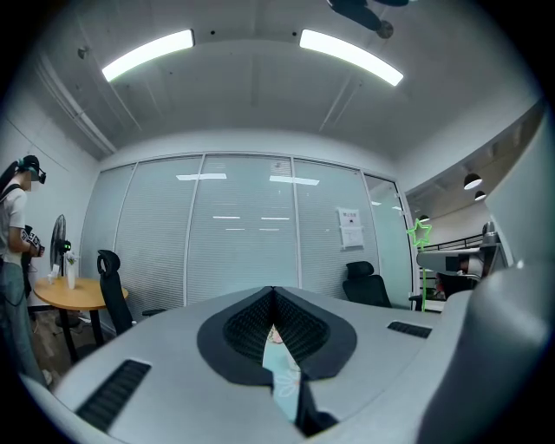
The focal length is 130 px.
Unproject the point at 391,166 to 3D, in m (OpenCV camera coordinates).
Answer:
(2.347, -1.123, 2.060)

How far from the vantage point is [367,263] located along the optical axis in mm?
1307

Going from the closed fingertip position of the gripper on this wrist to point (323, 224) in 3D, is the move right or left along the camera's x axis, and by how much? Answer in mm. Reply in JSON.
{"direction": "right", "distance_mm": 535}

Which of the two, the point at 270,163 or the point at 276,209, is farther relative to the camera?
the point at 270,163

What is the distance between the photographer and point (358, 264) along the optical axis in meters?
1.303

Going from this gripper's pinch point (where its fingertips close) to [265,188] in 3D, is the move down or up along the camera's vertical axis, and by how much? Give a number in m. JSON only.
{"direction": "up", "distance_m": 0.429}

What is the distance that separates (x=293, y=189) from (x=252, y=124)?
1252 millimetres

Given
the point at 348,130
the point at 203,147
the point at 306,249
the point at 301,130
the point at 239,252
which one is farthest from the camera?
the point at 348,130

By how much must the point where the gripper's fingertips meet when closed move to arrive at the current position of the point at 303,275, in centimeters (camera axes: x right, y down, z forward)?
(26.0, 49.4, 115.5)

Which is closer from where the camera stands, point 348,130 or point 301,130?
point 301,130

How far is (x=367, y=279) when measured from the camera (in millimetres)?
1209

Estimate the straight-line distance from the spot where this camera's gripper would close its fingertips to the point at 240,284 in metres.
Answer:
1.224

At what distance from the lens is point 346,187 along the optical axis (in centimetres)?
166.8

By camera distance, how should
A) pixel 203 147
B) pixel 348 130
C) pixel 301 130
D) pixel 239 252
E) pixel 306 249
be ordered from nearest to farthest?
pixel 239 252
pixel 306 249
pixel 203 147
pixel 301 130
pixel 348 130

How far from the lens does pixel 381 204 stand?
177.1 cm

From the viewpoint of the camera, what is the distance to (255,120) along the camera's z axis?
5.696ft

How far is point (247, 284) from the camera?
3.801 feet

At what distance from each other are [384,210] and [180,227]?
2.801 metres

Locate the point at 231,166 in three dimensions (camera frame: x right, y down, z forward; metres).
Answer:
(-0.541, -0.664, 1.473)

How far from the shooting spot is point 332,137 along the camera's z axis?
1.908m

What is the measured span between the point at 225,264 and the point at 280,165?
1.318 meters

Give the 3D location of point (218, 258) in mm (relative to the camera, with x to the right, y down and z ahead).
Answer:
(-559, 361, 1185)

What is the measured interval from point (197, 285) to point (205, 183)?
3.613 feet

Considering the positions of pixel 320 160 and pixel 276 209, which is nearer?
pixel 276 209

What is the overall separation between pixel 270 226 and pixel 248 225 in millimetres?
231

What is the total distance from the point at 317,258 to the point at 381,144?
116.01 inches

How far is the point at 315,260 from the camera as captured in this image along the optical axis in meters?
1.328
